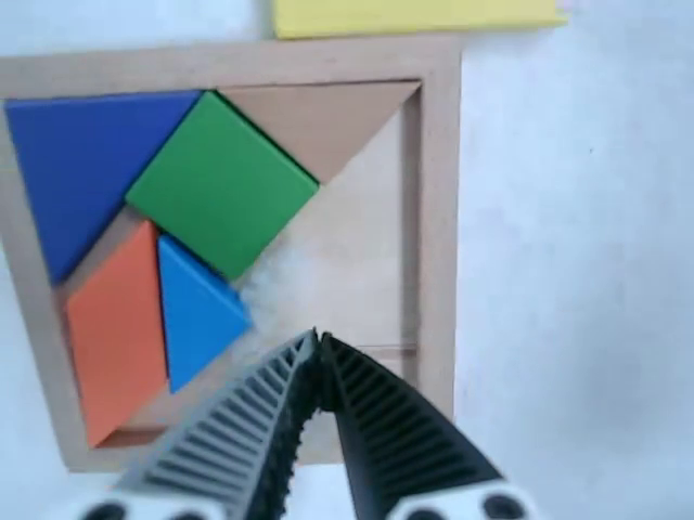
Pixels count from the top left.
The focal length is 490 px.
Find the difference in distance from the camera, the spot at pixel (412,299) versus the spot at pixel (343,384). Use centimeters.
2.9 cm
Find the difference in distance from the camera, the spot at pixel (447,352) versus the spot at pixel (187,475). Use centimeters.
6.0 cm
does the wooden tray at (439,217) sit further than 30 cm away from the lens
No
